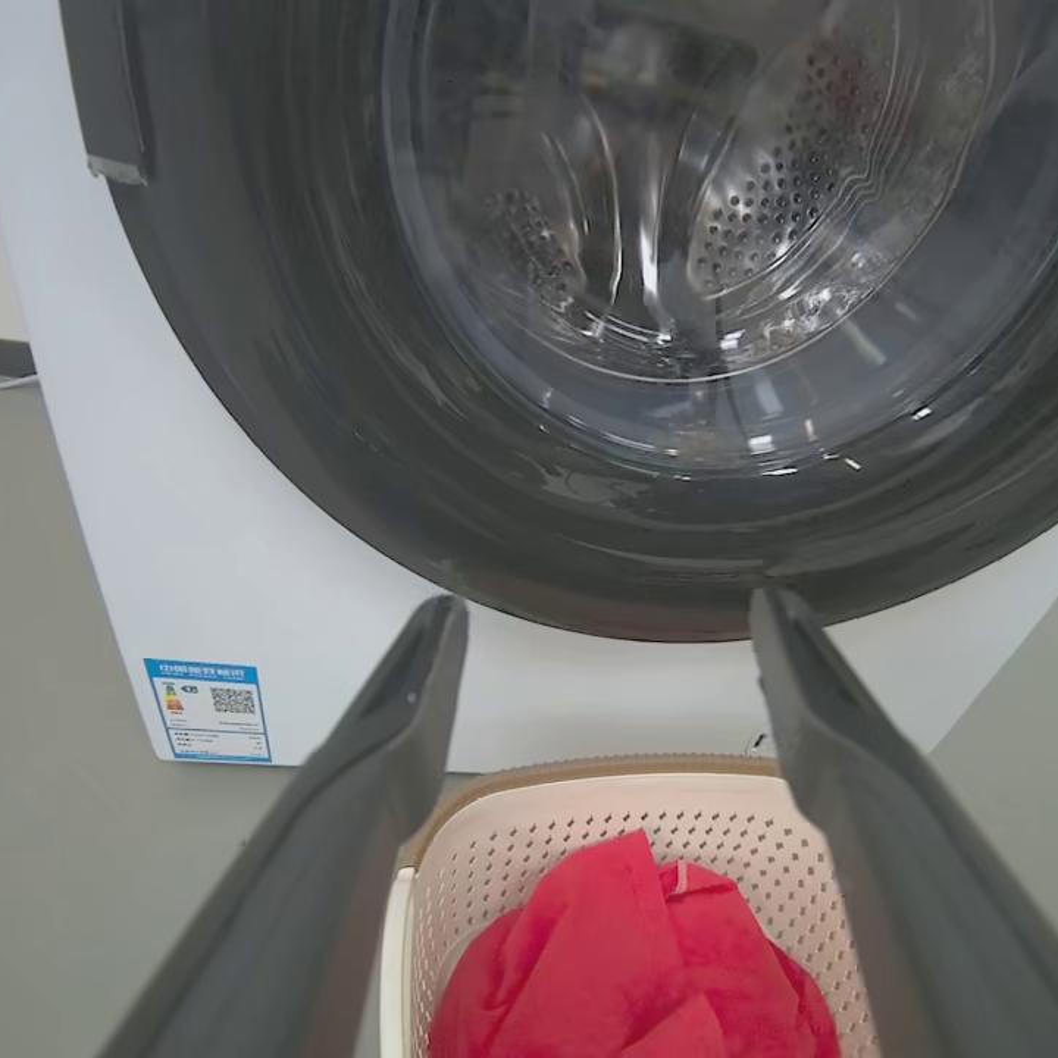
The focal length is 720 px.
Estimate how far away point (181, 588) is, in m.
0.419
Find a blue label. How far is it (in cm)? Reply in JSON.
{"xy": [207, 710], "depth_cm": 49.1}
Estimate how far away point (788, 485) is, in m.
0.378
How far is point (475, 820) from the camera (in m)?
0.428
